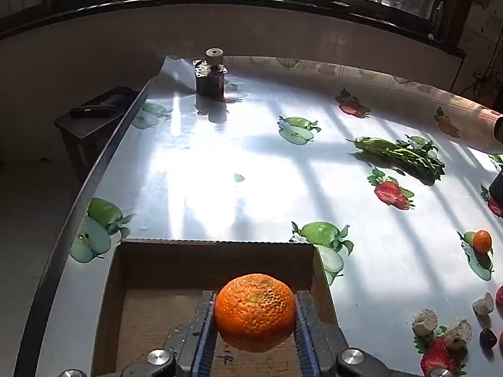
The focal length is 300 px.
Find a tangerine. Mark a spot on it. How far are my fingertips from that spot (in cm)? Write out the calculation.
Where the fingertips would meet: pixel (255, 299), depth ≈ 13.1 cm
Tangerine: pixel (255, 305), depth ≈ 10.6 cm
Forward = object depth - fingertip depth = 10.6 - 13.1 = -2.5 cm
Right of the fingertips ≈ 0.0 cm
Down from the fingertips ≈ -0.4 cm
Straight-line distance = √(forward² + right² + down²) = √((-2.5)² + 0.0² + (-0.4)²) = 2.5 cm
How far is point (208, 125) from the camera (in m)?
0.483
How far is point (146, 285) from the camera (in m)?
0.285
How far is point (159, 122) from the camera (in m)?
0.471
